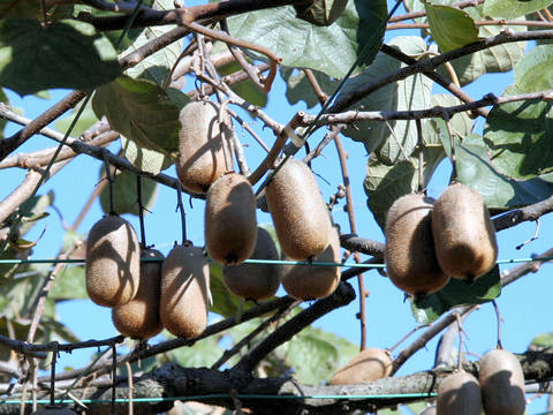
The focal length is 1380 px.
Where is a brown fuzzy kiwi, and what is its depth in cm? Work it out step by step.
Location: (413, 247)
Edge pixels: (406, 195), (418, 293)
Apparent size = sqrt((418 - 406)^2 + (293 - 195)^2) = 99 px
Real size ≈ 6.2 cm
Depth = focal length * real size / apparent size = 1380 * 6.2 / 99 = 86.4 cm
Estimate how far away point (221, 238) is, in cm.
85.7
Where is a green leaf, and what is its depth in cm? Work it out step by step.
Location: (391, 102)
Edge pixels: (380, 159), (404, 37)
Apparent size = sqrt((404 - 380)^2 + (159 - 37)^2) = 124 px
Real size ≈ 11.3 cm
Depth = focal length * real size / apparent size = 1380 * 11.3 / 124 = 125.8 cm
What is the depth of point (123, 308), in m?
0.92
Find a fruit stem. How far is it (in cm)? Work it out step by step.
Location: (141, 211)
Edge pixels: (137, 174), (144, 248)
Apparent size = sqrt((144 - 137)^2 + (248 - 174)^2) = 74 px
Real size ≈ 5.3 cm
Depth = focal length * real size / apparent size = 1380 * 5.3 / 74 = 98.8 cm
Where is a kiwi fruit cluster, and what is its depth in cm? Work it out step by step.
Location: (146, 283)
Edge pixels: (86, 244), (206, 322)
Apparent size = sqrt((206 - 86)^2 + (322 - 244)^2) = 143 px
Real size ≈ 9.5 cm
Depth = focal length * real size / apparent size = 1380 * 9.5 / 143 = 91.7 cm
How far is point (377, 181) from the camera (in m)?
1.25
